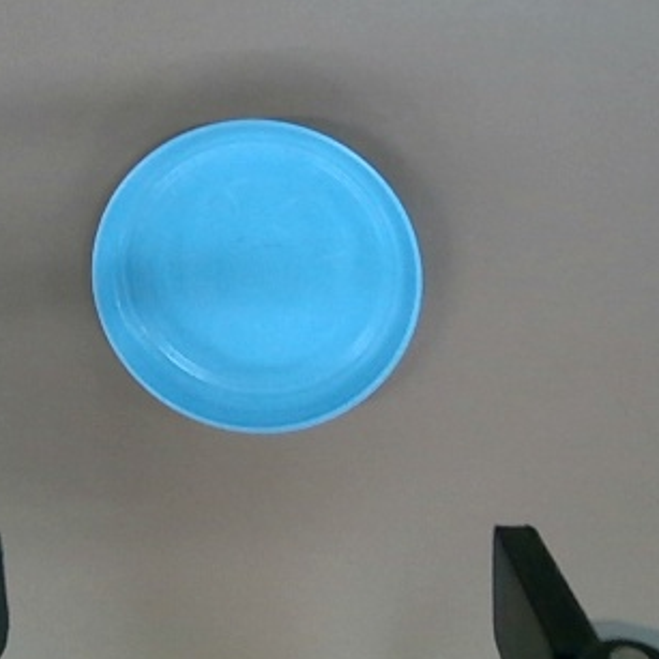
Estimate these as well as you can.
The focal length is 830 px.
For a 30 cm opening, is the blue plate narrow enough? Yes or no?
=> yes
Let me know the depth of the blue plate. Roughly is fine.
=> Close to 52 cm.
